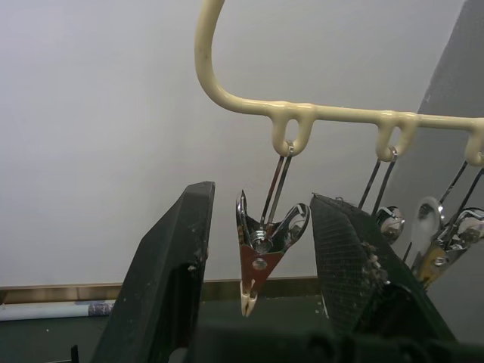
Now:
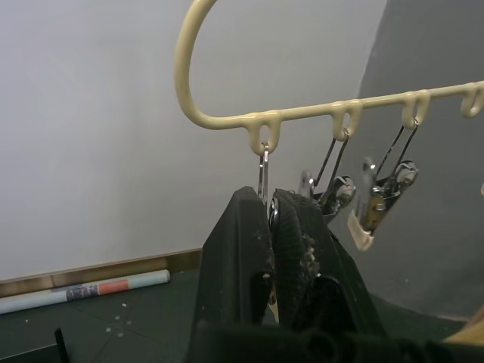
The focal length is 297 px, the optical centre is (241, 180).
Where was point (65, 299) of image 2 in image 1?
[87, 313]
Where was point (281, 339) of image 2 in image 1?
on the gripper
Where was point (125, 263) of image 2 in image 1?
hidden
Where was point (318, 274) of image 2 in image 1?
on the gripper
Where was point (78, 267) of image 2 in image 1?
[103, 283]
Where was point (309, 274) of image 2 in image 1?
on the gripper
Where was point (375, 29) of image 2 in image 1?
[431, 71]
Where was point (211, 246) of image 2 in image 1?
on the gripper
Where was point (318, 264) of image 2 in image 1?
on the gripper
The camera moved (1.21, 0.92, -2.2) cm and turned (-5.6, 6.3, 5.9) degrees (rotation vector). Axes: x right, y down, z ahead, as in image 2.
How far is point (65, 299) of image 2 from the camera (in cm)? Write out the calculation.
Same point in image 1: (87, 313)
Lens distortion: small
With the camera's turn undone = (87, 313) rotated by (5.6, -6.3, -5.9) degrees = (64, 303)
Disparity in y = 303 - 299 = 4 px, too small to triangulate
Depth ≈ 98.2 cm
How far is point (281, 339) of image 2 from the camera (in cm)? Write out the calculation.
Same point in image 1: it moves with the camera, so can't triangulate
Depth ≈ 4.7 cm
